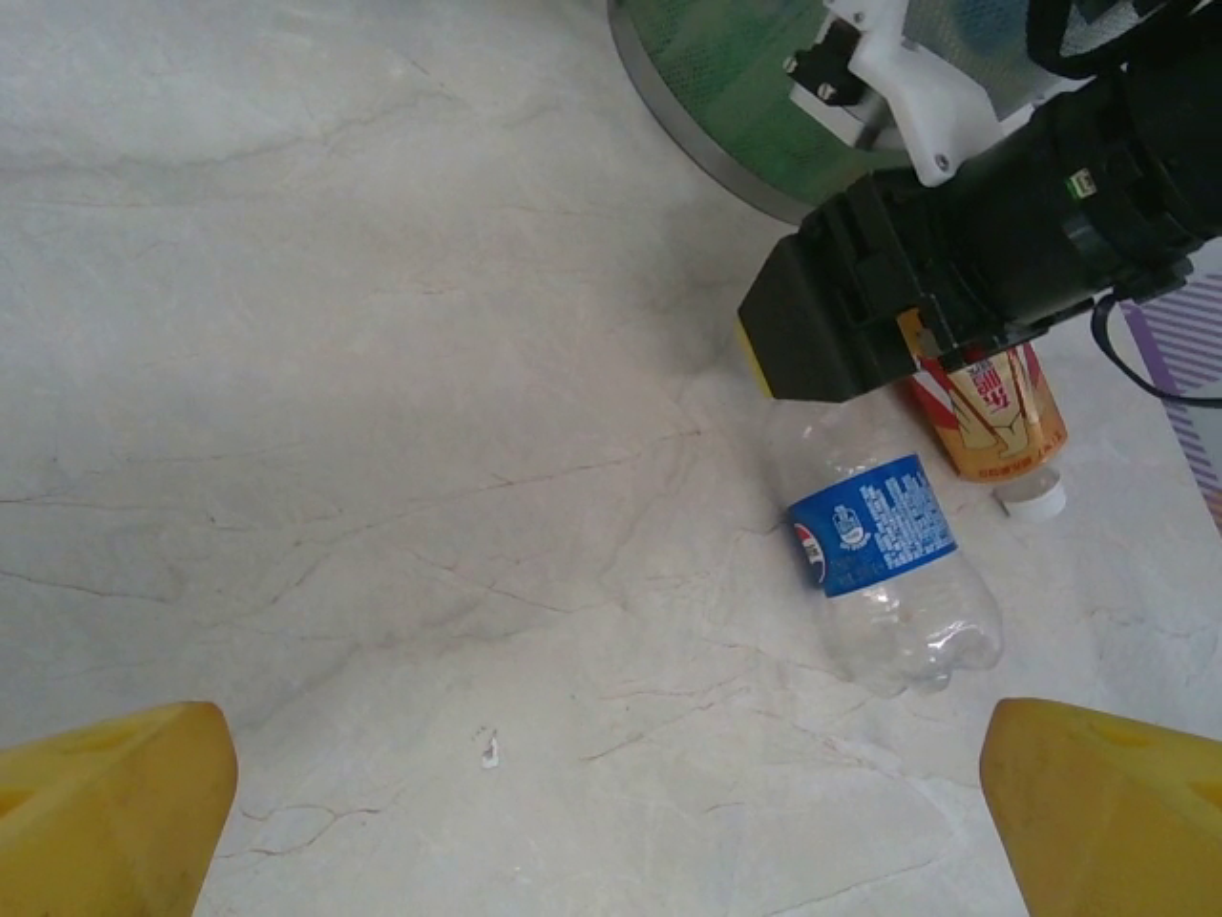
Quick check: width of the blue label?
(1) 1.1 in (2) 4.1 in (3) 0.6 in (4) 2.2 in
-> 4
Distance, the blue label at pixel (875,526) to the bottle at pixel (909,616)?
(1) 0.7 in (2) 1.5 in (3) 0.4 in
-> 2
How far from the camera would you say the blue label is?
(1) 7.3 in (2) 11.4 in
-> 2
